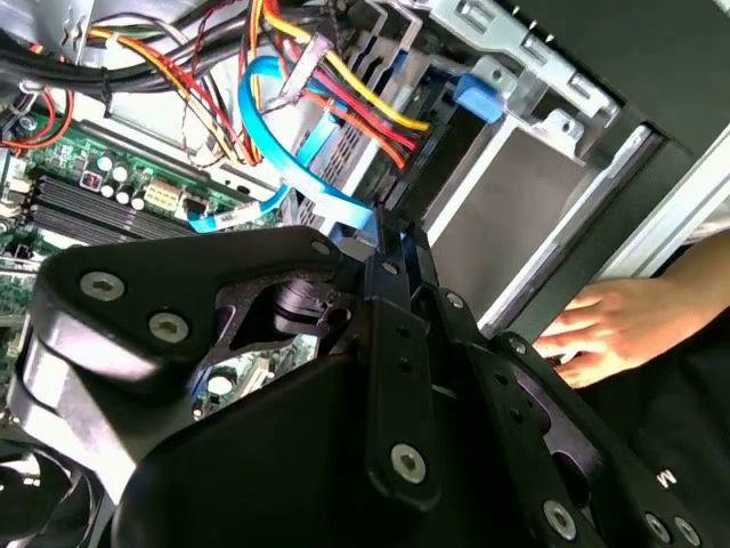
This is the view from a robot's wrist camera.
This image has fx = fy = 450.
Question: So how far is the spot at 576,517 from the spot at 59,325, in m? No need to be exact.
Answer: 0.08 metres

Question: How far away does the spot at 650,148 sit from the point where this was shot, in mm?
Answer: 164 millimetres

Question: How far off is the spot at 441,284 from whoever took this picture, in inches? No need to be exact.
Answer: 11 inches

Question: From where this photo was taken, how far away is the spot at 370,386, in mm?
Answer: 76 millimetres

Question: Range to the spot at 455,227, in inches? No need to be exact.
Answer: 11 inches

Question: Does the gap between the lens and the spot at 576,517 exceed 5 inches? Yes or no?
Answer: no

